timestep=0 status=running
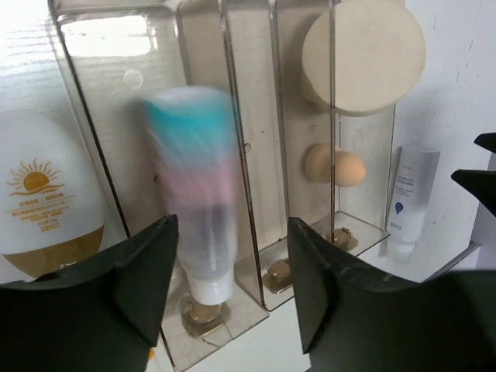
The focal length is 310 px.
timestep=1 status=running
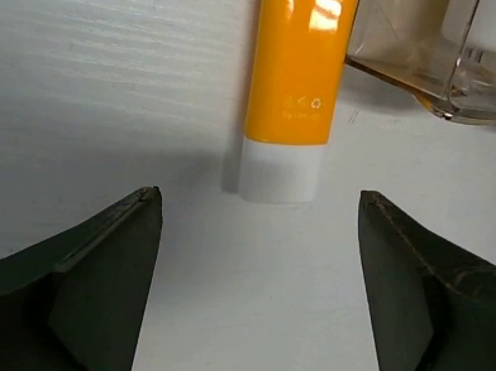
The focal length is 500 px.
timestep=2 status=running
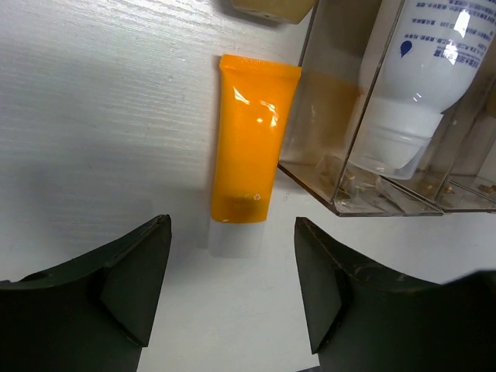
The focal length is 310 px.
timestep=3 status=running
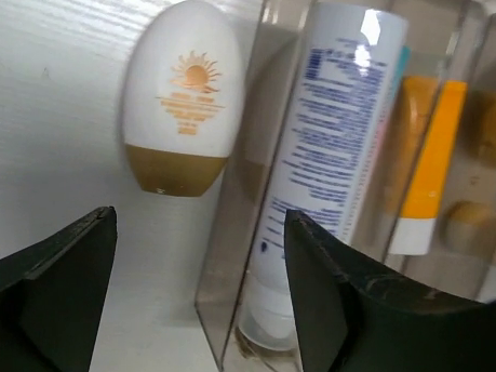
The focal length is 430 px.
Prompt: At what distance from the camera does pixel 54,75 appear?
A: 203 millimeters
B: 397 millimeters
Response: A: 203 millimeters

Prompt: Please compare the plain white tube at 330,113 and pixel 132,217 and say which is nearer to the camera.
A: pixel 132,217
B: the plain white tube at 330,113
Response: B: the plain white tube at 330,113

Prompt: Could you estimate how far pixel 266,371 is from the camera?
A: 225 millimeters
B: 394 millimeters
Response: A: 225 millimeters

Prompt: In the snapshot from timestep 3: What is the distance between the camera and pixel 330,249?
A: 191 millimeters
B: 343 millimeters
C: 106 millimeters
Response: C: 106 millimeters

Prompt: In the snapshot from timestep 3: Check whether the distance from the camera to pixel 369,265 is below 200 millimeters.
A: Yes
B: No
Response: A: Yes

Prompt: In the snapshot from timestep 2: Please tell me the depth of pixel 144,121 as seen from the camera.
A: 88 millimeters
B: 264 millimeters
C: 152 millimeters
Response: C: 152 millimeters

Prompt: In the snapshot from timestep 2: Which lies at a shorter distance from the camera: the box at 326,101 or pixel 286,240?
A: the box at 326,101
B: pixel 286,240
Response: A: the box at 326,101

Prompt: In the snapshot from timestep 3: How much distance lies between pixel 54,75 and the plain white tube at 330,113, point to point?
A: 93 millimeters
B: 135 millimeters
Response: B: 135 millimeters

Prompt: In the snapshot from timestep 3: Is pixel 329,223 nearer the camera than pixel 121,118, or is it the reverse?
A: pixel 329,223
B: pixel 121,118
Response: A: pixel 329,223

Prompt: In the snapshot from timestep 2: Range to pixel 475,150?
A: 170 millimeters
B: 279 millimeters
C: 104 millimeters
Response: B: 279 millimeters

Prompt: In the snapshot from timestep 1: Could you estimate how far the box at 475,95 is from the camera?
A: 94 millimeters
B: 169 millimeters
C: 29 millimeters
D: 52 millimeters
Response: B: 169 millimeters

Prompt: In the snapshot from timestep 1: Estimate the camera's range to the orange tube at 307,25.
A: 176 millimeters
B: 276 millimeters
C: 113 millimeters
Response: A: 176 millimeters

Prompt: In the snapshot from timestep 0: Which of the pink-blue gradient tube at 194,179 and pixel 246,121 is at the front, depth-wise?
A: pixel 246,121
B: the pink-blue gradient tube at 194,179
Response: B: the pink-blue gradient tube at 194,179

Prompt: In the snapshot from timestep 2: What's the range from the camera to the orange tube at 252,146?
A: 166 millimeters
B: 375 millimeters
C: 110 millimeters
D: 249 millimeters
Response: A: 166 millimeters

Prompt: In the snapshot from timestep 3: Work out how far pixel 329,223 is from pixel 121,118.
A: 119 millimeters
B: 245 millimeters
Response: A: 119 millimeters

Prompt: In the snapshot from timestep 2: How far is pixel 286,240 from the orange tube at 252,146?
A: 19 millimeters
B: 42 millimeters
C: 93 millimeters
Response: C: 93 millimeters

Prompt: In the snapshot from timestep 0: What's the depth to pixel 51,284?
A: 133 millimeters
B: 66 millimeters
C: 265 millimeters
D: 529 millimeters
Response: B: 66 millimeters

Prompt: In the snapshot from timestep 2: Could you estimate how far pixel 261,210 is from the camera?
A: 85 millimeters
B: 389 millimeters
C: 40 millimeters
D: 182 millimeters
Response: D: 182 millimeters

